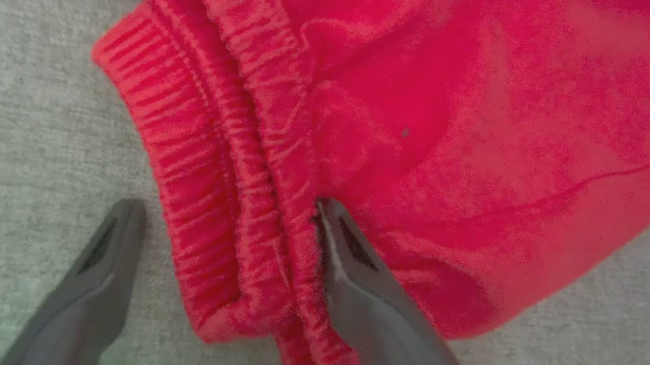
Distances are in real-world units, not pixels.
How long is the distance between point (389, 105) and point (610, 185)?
74 mm

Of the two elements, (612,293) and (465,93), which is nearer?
(465,93)

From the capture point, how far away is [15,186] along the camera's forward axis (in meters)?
0.081

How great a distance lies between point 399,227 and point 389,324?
0.151 ft

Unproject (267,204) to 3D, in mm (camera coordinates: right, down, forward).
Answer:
(-12, 4, 90)

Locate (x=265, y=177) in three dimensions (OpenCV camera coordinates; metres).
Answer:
(-0.012, -0.001, 0.089)

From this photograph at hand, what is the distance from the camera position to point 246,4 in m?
0.085

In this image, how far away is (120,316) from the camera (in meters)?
0.076

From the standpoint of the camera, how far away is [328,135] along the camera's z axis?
0.350 feet

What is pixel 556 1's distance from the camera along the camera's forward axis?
0.466 feet

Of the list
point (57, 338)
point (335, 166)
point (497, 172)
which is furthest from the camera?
point (497, 172)

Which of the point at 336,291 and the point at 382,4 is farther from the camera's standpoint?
the point at 382,4

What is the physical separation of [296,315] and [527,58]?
101 mm

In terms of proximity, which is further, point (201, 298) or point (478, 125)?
point (478, 125)

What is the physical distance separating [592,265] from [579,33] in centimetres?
7.0

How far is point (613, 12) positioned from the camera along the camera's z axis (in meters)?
0.153

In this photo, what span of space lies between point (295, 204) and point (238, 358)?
0.124 ft

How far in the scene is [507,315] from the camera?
0.415 ft

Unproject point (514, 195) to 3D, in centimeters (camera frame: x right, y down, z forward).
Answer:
(5.0, 0.3, 13.0)

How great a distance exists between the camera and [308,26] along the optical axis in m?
0.103

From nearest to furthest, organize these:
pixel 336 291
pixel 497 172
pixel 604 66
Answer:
1. pixel 336 291
2. pixel 497 172
3. pixel 604 66

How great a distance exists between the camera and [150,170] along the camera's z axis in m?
0.092

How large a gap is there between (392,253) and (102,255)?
67mm
